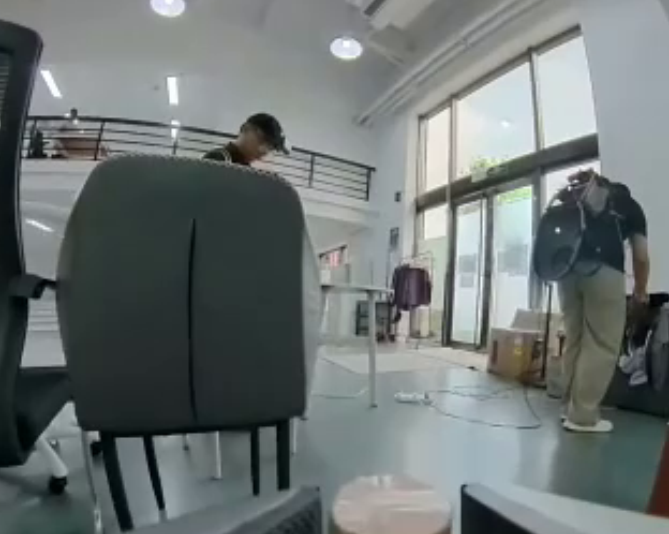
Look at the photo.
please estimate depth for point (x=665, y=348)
Depth: 142 centimeters.
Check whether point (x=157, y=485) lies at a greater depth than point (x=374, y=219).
no
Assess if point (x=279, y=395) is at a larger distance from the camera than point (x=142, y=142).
no
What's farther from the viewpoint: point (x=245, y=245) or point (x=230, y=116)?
The farther one is point (x=230, y=116).
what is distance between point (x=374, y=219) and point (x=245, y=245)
Best guess: 625 centimeters.
